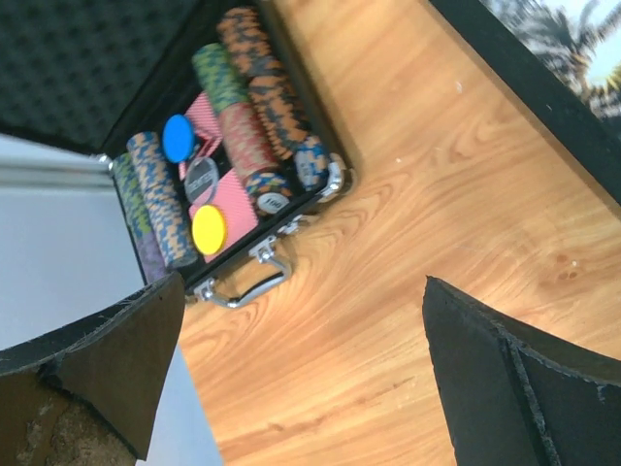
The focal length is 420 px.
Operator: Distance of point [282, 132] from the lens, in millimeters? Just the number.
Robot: 337
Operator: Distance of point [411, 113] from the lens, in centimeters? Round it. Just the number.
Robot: 31
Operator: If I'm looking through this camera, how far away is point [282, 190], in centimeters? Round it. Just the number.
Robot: 35
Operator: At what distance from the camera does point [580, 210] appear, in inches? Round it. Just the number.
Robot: 10
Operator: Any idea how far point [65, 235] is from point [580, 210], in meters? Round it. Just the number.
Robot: 0.58
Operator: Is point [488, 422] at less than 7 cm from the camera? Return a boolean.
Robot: False
